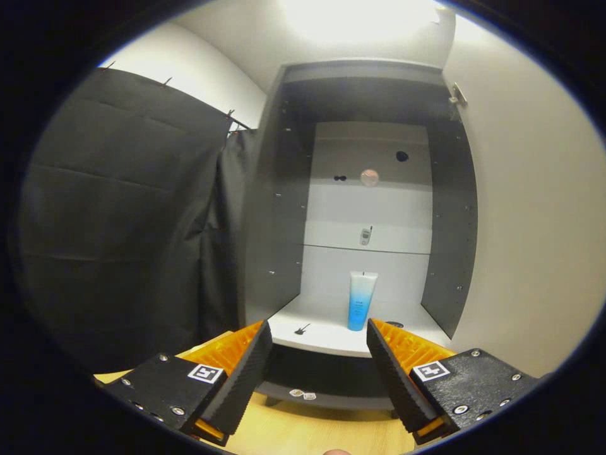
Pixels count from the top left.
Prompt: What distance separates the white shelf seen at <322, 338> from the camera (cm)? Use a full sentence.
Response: The white shelf seen at <322, 338> has a depth from the camera of 28.7 cm.

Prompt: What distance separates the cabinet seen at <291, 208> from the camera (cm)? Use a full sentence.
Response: The cabinet seen at <291, 208> has a depth from the camera of 44.8 cm.

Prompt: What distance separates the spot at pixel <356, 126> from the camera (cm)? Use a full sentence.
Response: The spot at pixel <356, 126> has a depth from the camera of 54.5 cm.

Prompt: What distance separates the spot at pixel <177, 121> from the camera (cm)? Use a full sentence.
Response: The spot at pixel <177, 121> has a depth from the camera of 79.5 cm.

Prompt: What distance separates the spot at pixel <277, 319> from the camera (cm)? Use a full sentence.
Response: The spot at pixel <277, 319> has a depth from the camera of 35.5 cm.

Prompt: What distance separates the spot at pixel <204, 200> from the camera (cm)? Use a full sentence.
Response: The spot at pixel <204, 200> has a depth from the camera of 96.5 cm.

